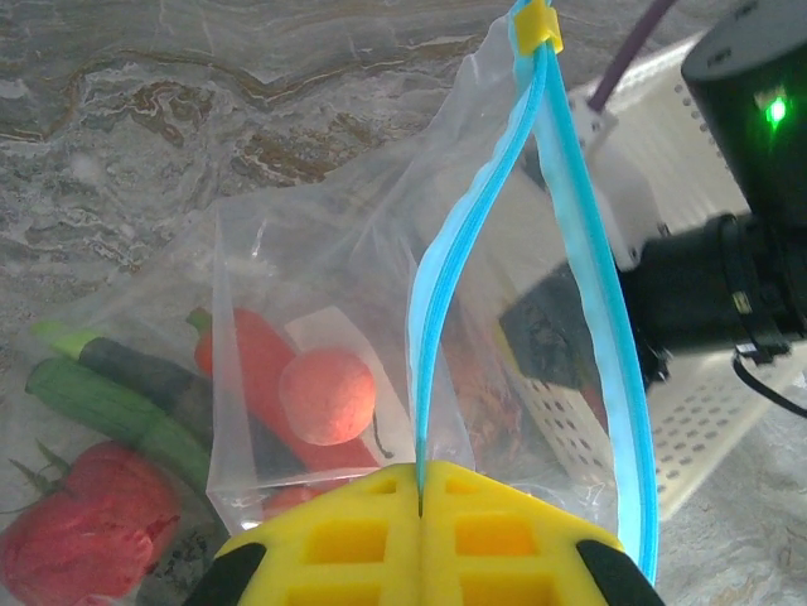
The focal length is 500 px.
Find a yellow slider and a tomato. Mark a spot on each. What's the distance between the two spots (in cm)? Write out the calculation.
Yellow slider: at (539, 25), depth ≈ 12.7 cm
Tomato: at (82, 530), depth ≈ 21.4 cm
Gap across the image ≈ 24.6 cm
Depth gap = 21.4 − 12.7 = 8.7 cm
Distance = √(gap across the image² + depth gap²) = √(24.6² + 8.7²) = 26.1 cm
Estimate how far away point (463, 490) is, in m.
0.079
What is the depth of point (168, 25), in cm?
34.6
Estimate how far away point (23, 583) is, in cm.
21.0
